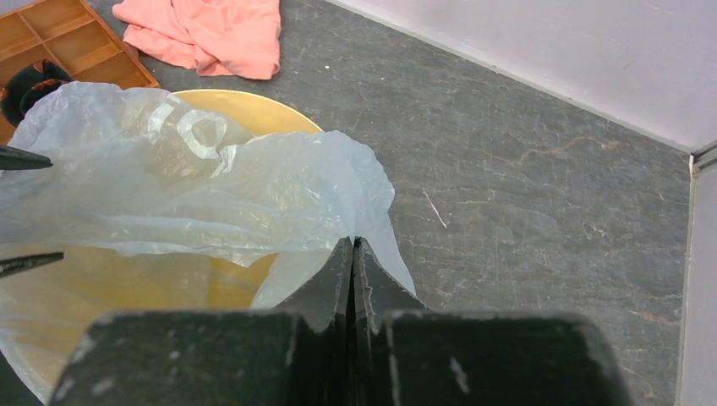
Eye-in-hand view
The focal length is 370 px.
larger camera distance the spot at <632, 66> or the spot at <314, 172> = The spot at <632, 66>
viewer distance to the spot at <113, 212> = 22.8 centimetres
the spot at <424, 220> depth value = 53.0 centimetres
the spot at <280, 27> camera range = 63.8 centimetres
